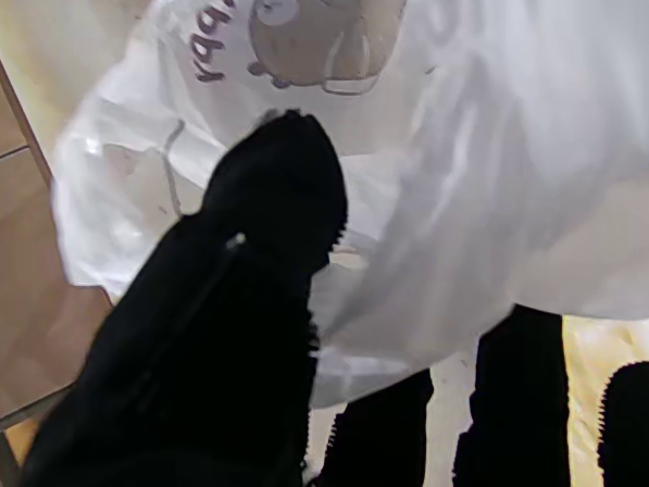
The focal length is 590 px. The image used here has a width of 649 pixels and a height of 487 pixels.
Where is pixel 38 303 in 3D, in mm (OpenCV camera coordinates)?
(-259, 55, 528)

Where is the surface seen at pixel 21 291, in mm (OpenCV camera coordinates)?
(-275, 44, 529)

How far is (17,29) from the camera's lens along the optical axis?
0.590 metres

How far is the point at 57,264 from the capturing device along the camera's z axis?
1.770 ft

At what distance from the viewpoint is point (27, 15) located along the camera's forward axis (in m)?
0.595

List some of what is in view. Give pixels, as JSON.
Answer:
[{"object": "printed bear", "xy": [328, 27]}]

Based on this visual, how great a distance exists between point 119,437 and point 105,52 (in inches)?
24.18

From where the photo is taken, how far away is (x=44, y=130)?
57.1 centimetres

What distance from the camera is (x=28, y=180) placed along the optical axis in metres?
0.556

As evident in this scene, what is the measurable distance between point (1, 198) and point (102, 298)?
136 mm

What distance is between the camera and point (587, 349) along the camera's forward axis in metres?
0.382

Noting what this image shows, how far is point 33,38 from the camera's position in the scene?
589 mm

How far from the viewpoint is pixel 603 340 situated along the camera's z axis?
0.362 m
